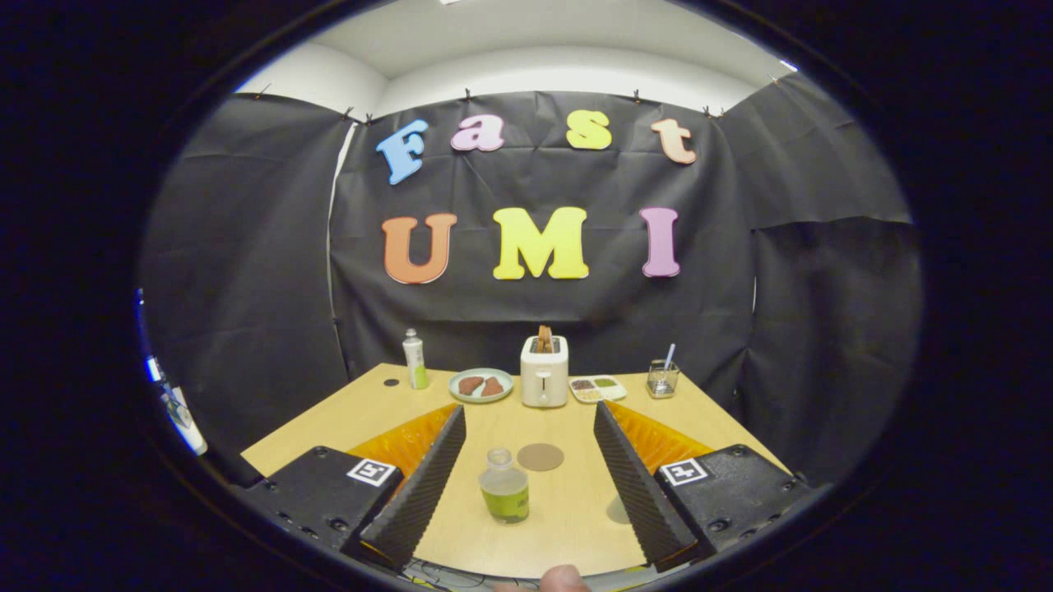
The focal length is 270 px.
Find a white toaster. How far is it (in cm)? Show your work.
Pixel: (543, 367)
Endpoints: (521, 371), (568, 371)
Span in the image = 568 - 521 = 47 px
Actual span ≈ 11.4 cm
Depth = focal length · actual span / span in the image = 270 · 11.4 / 47 = 65.5 cm
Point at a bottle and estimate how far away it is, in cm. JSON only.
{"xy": [503, 479], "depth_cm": 24.6}
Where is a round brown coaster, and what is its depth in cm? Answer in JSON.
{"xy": [539, 457], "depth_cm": 44.1}
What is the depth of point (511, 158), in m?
0.870
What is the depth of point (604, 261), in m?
0.906
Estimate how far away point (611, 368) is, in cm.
94.5
